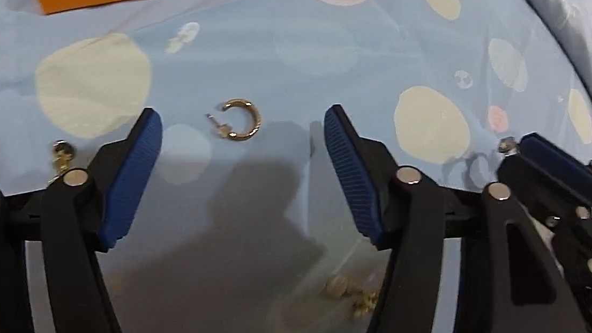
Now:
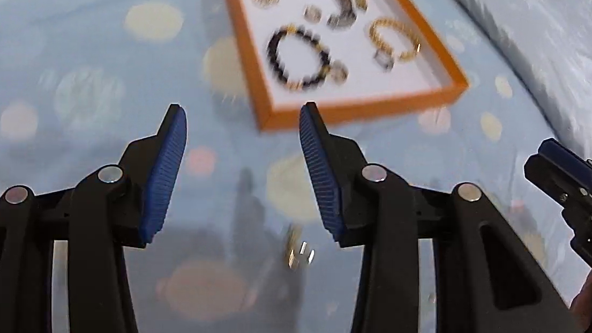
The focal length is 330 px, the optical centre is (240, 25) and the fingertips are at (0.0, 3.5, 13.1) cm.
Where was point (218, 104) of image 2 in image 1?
out of view
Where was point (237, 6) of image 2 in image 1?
out of view
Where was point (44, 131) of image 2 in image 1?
out of view
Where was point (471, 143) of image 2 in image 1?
[408, 23]
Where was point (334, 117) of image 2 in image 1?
out of view
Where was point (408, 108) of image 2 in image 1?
out of view
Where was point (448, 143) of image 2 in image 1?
[365, 21]
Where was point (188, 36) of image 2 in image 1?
out of view
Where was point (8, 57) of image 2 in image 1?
out of view
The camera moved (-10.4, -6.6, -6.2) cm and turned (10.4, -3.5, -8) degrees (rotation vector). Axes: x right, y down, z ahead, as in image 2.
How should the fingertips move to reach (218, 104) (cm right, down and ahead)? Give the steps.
Same point in image 1: out of view, so can't triangulate
Depth ≈ 22.9 cm
Right of the camera ≈ -1.6 cm
Down from the camera ≈ 5.7 cm
Offset = (right, down, depth) − fingertips = (-1.6, 5.7, 22.9) − (0.0, 3.5, 13.1) = (-1.6, 2.2, 9.8) cm
Would closing now pinch that exact spot? no
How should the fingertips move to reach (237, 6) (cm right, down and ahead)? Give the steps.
Same point in image 1: out of view, so can't triangulate
Depth ≈ 27.9 cm
Right of the camera = (x − centre x) × depth / focal length = (237 − 240) × 27.9 / 330 = -0.3 cm
Down from the camera = (y − centre y) × depth / focal length = (6 − 25) × 27.9 / 330 = -1.6 cm
Offset = (right, down, depth) − fingertips = (-0.3, -1.6, 27.9) − (0.0, 3.5, 13.1) = (-0.3, -5.1, 14.8) cm
Would closing now pinch that exact spot? no
